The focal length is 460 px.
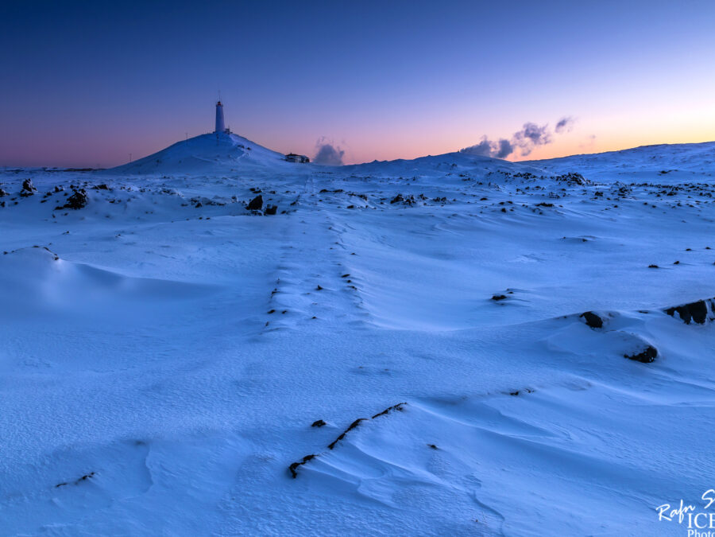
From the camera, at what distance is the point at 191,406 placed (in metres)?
2.30

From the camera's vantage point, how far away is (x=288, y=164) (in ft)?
112

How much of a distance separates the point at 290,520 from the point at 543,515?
0.83 metres

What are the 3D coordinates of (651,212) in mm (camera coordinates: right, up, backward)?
(7232, 1388, -11087)

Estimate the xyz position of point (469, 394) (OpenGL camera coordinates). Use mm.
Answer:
(572, -640, -2321)

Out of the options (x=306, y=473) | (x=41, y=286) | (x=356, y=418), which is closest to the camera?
(x=306, y=473)

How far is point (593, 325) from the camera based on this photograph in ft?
10.0

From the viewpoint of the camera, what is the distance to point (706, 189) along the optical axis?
1684cm

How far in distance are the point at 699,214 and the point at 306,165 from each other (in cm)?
2678

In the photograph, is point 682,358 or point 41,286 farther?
point 41,286

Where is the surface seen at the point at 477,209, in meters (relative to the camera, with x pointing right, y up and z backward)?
(2.88, 1.41, -10.92)

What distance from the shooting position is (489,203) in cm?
1233

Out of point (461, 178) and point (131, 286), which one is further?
point (461, 178)

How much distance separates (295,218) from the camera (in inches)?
371

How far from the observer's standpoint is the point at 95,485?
168cm

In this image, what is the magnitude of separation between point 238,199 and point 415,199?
4.91m

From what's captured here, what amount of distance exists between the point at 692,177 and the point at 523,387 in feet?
94.8

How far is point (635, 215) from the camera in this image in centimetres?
1069

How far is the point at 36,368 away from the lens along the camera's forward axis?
117 inches

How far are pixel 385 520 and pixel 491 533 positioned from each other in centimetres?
33

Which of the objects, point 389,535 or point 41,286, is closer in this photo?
point 389,535

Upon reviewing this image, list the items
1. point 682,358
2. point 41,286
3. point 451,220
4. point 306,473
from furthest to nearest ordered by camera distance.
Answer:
point 451,220 > point 41,286 > point 682,358 > point 306,473

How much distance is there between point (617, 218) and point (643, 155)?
123 ft
